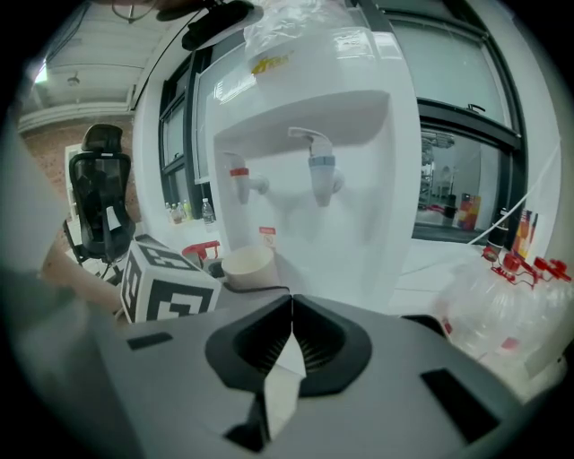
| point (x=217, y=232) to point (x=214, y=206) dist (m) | 0.682 |
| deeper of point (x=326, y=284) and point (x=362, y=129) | point (x=326, y=284) |
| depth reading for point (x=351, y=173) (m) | 0.142 |
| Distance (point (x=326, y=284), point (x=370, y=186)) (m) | 0.156 |
